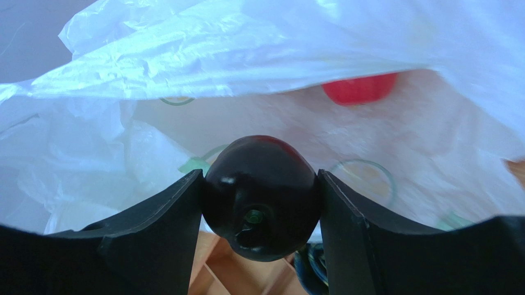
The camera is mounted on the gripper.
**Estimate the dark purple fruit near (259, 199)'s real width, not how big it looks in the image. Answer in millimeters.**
59

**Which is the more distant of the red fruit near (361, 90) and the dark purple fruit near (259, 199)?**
red fruit

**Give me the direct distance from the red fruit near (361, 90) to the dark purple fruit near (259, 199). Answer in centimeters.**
18

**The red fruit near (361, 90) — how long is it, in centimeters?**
6

